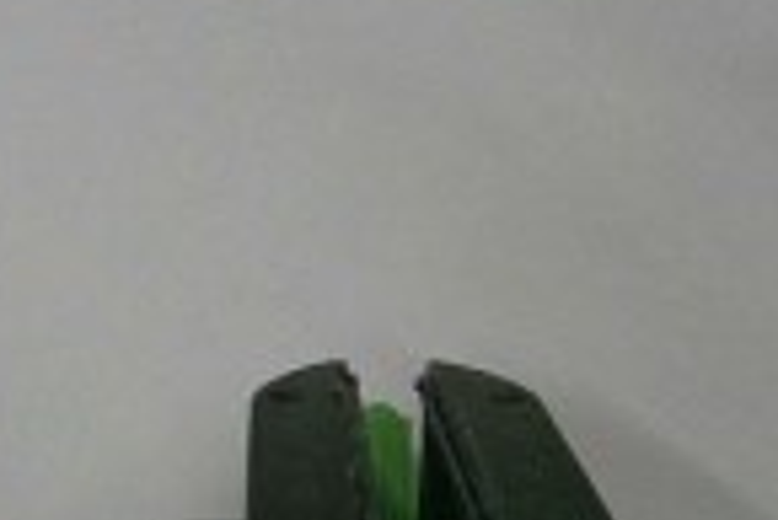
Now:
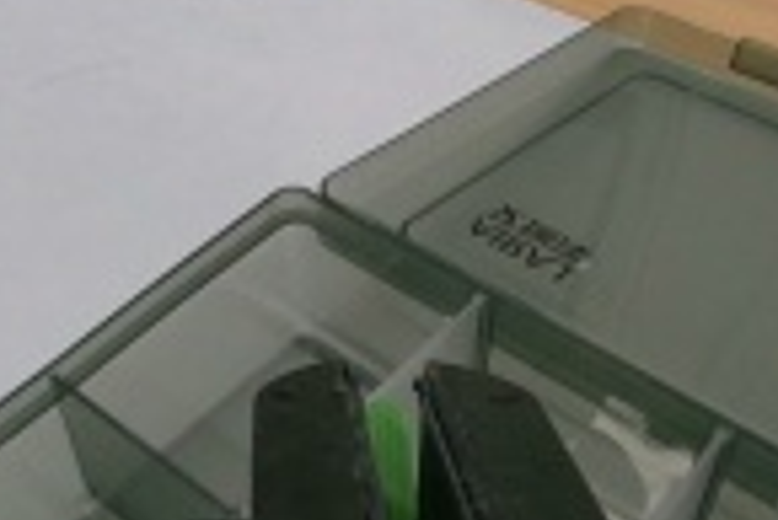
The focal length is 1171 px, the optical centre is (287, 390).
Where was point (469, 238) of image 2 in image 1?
out of view
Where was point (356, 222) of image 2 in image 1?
out of view
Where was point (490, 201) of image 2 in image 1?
out of view
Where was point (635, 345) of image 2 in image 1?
out of view
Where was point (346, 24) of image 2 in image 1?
out of view
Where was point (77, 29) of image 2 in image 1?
out of view
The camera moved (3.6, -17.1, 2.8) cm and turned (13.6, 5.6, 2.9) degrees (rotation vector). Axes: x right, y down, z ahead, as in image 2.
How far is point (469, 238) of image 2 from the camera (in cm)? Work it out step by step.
Match in image 1: out of view, so can't triangulate
Depth ≈ 25.4 cm
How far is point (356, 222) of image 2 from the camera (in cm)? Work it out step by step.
Match in image 1: out of view, so can't triangulate
Depth ≈ 23.0 cm
